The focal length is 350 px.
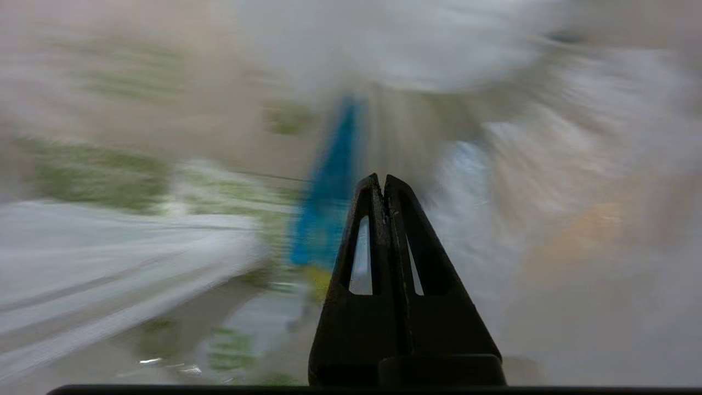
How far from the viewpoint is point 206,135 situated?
0.186 metres

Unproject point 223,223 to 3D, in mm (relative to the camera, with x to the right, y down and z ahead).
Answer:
(-66, 13, 181)

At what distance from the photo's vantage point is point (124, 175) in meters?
0.183

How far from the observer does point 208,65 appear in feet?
0.589

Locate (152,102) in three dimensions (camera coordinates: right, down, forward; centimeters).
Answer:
(-10.3, -4.9, 18.0)

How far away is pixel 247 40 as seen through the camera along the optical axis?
17.6 centimetres

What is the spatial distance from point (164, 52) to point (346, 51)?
9.2 cm

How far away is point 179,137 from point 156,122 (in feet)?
0.043

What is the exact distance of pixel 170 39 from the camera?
6.96 inches

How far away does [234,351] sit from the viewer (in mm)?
189

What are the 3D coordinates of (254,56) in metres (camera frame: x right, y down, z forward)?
(-0.050, -0.072, 0.178)

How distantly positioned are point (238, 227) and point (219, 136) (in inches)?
1.95

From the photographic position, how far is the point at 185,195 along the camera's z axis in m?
0.188

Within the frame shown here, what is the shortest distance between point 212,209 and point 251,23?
9.5cm

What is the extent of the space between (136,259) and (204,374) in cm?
7.1

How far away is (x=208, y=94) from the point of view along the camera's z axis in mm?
183

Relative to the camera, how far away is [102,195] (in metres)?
0.183

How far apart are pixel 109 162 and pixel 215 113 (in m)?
0.060
